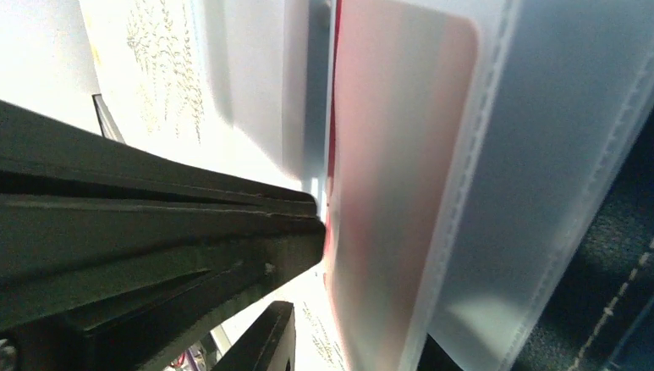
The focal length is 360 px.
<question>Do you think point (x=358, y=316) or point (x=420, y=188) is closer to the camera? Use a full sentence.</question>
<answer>In this photo, of point (x=358, y=316) and point (x=420, y=188), the one closer to the camera is point (x=420, y=188).</answer>
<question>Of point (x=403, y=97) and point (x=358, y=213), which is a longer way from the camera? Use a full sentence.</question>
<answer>As for point (x=403, y=97) and point (x=358, y=213), the farther away is point (x=358, y=213).</answer>
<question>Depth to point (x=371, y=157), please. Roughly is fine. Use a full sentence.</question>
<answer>From where the picture was taken, point (x=371, y=157) is about 3 inches away.</answer>
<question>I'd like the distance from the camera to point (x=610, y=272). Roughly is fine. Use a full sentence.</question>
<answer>In this image, the depth of point (x=610, y=272) is roughly 2 inches.</answer>
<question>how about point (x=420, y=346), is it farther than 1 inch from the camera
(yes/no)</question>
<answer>Yes</answer>
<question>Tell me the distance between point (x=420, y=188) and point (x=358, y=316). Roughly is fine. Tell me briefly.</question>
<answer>From point (x=420, y=188) to point (x=358, y=316) it is 2 inches.</answer>
